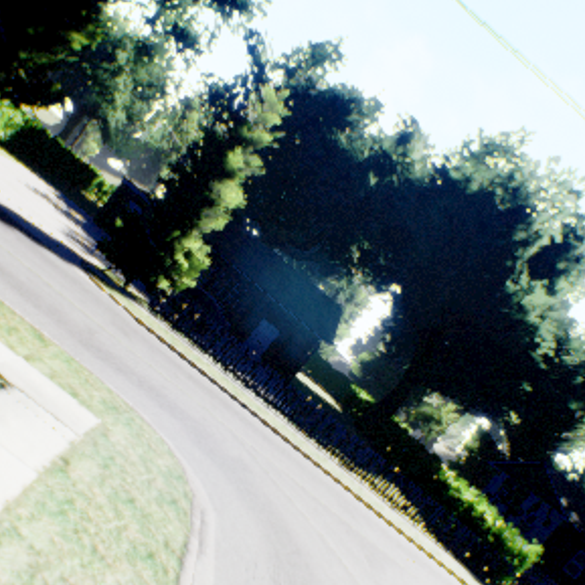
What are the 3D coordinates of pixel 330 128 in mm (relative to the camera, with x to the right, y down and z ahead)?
(3119, -13707, 57931)

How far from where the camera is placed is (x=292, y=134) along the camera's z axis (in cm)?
5987

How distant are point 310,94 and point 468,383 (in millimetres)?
27954

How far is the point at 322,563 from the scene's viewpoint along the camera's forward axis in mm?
11562

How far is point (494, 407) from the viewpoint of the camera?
142 ft

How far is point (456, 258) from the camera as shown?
4198 centimetres

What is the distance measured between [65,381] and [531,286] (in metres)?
35.6

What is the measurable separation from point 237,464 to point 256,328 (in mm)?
23129

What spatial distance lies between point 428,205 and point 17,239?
106 ft

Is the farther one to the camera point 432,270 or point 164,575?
point 432,270

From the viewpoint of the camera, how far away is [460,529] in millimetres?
24751

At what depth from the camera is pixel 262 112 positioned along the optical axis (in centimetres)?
2479

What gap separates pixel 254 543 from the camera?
9855mm

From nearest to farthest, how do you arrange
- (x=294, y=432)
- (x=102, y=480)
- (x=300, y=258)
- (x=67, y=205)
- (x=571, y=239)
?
(x=102, y=480) → (x=294, y=432) → (x=67, y=205) → (x=571, y=239) → (x=300, y=258)

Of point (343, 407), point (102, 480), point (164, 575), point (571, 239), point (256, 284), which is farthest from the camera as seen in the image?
point (343, 407)

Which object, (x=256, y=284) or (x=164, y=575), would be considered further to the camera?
(x=256, y=284)

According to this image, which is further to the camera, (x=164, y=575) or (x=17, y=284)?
(x=17, y=284)

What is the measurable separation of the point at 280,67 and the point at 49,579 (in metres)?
59.8

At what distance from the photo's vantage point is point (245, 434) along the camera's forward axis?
17002 millimetres

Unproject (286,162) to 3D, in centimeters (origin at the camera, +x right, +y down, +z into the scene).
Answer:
(-68, -1097, 5820)

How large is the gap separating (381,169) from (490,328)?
13.9 metres

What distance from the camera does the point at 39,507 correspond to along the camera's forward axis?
6.06m

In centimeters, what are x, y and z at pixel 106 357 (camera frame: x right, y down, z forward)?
(-401, 141, 1359)
